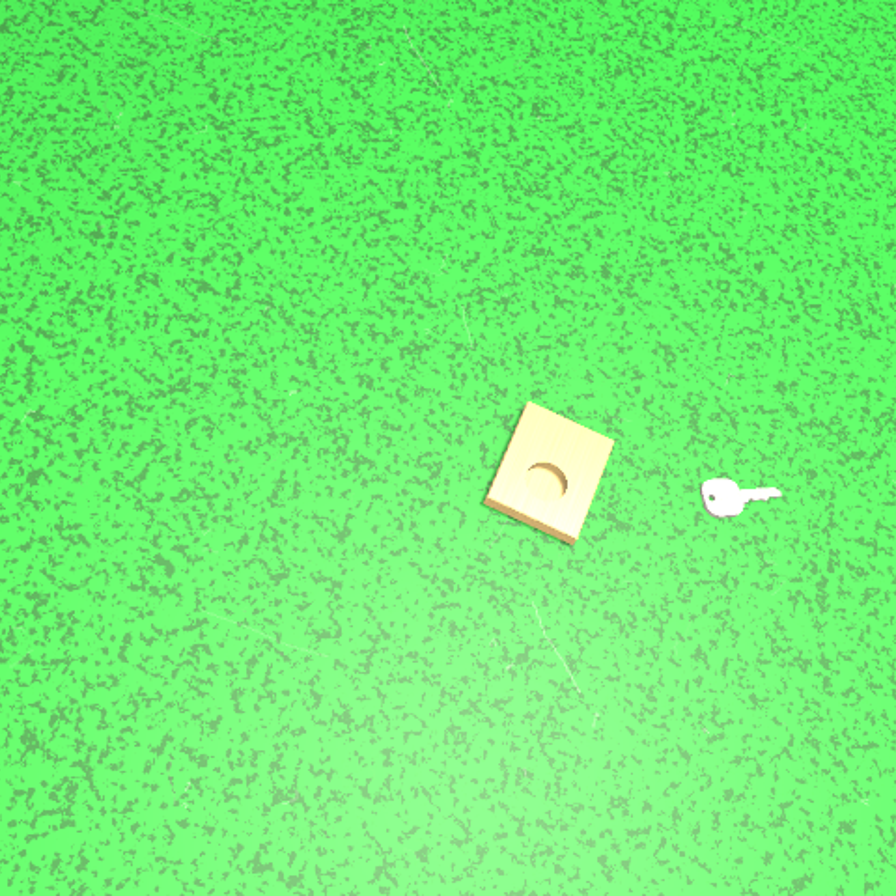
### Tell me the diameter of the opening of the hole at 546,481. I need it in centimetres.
2.2 cm

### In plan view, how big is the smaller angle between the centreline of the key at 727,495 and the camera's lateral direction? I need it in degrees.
10°

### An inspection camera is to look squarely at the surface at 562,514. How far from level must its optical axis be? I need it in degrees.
90°

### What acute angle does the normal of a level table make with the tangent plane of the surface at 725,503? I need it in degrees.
90°

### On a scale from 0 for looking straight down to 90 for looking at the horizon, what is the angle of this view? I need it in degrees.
31°

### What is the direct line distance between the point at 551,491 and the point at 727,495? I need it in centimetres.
9.5 cm

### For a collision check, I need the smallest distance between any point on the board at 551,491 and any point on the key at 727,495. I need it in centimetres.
5.2 cm

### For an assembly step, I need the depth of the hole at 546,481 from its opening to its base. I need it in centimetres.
0.6 cm

